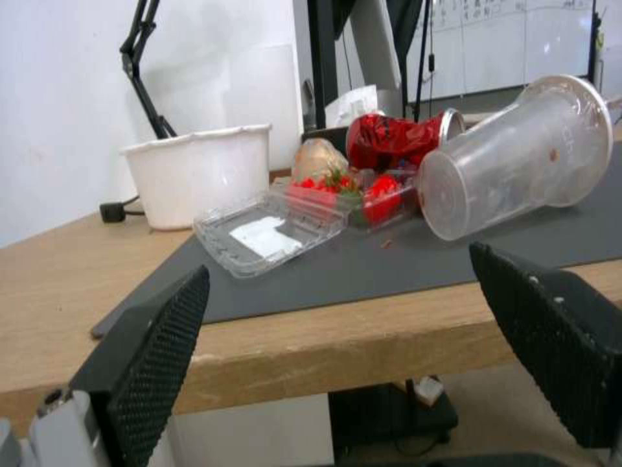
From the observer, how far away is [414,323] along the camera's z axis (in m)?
0.169

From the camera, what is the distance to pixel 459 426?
1110mm

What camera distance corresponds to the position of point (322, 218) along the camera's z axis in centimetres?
31.5

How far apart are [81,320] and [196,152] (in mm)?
218

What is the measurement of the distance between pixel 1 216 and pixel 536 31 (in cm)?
318.6

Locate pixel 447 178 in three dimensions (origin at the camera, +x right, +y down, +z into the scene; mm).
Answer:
(104, -36, 244)

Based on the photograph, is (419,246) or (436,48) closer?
(419,246)

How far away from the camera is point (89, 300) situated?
25.7 cm

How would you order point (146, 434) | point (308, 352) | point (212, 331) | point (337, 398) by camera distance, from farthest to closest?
point (337, 398), point (212, 331), point (308, 352), point (146, 434)

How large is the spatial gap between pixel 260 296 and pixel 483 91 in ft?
9.210

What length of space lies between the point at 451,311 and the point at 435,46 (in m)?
2.657

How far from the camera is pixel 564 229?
0.248m

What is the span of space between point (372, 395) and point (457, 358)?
1087 mm

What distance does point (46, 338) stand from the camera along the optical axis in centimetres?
20.9

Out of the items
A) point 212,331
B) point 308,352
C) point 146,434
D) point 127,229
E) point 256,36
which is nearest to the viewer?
point 146,434

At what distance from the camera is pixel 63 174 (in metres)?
0.796

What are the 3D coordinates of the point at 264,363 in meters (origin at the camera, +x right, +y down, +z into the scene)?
(-0.025, 0.048, 0.164)

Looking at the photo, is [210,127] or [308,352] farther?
[210,127]

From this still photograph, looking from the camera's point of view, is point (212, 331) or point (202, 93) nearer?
point (212, 331)

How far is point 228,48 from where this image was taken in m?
0.747

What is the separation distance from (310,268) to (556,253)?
17.1 centimetres

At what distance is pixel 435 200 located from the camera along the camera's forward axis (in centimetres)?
26.2

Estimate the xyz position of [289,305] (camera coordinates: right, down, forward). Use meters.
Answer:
(-0.014, 0.031, 0.202)
